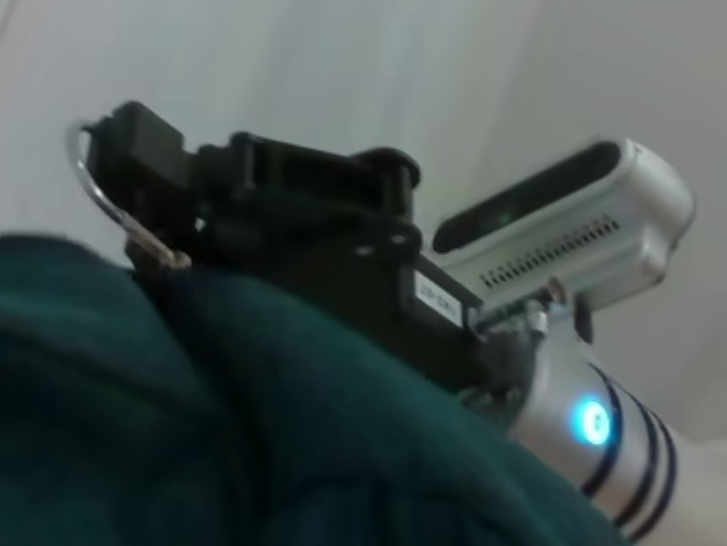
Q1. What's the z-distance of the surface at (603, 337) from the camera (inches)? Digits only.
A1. 59.6

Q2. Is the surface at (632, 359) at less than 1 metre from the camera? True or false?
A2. False

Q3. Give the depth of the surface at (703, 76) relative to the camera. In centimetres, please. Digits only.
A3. 148.9

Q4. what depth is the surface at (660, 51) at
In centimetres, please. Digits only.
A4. 150.3

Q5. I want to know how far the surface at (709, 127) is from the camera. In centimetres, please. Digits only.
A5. 148.7

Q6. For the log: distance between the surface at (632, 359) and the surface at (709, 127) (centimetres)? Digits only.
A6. 29.0

